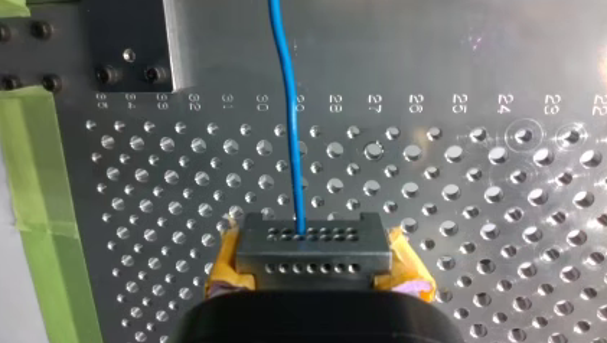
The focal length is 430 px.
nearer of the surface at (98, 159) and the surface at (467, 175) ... The surface at (467, 175)
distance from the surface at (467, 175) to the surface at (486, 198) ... 15 mm
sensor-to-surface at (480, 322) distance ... 238 mm
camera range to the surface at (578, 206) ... 208 mm
